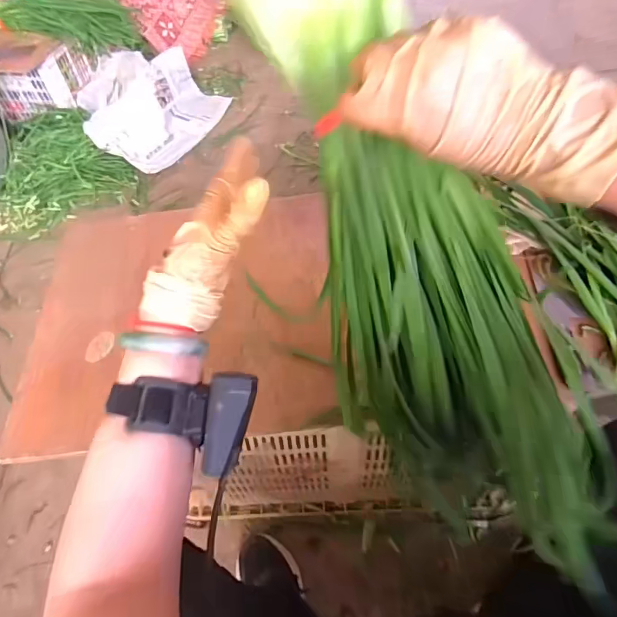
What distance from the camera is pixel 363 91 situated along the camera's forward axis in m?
0.25

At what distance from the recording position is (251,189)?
290 mm

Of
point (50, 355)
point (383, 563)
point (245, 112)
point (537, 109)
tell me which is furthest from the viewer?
point (245, 112)

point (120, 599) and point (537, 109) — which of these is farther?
point (120, 599)

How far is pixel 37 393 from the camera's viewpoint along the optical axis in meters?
0.61

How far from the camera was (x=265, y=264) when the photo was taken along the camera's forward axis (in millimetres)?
686

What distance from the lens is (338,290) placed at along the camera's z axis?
0.41 metres

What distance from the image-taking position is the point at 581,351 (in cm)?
61.2

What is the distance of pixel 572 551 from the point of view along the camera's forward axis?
0.45m

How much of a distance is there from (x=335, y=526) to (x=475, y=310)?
63.7cm

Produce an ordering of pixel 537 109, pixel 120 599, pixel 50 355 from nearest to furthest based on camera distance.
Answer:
pixel 537 109 → pixel 120 599 → pixel 50 355

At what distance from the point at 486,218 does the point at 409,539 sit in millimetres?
664

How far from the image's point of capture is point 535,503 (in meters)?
0.46

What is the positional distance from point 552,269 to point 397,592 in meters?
0.57

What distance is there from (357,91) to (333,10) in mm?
83

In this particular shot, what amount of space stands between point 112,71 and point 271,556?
159.9 cm

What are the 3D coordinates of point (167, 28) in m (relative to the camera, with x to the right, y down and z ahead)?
(-0.604, -1.196, 1.748)

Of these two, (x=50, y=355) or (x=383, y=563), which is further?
(x=383, y=563)

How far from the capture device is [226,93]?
1.65 m

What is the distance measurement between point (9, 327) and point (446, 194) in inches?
45.84

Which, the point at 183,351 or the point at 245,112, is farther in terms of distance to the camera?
the point at 245,112

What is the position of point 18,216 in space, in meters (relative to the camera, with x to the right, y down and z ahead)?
(-0.900, -0.289, 1.322)

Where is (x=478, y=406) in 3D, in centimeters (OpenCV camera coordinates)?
(13.8, 7.6, 38.8)
